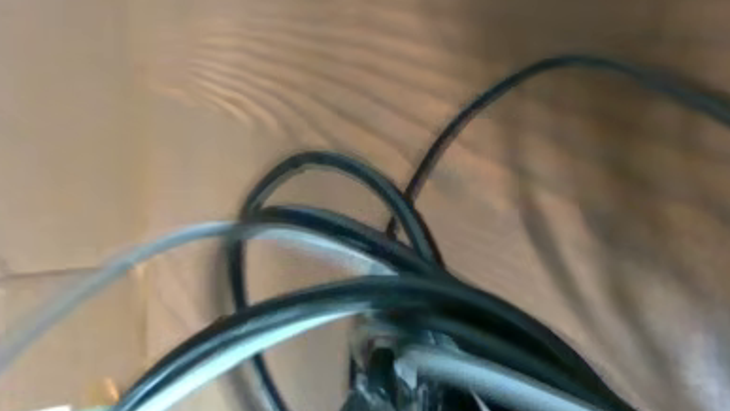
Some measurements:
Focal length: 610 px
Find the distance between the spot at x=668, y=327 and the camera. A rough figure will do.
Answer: 16 cm
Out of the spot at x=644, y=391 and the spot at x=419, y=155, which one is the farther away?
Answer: the spot at x=419, y=155
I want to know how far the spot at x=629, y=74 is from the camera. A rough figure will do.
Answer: 17 cm
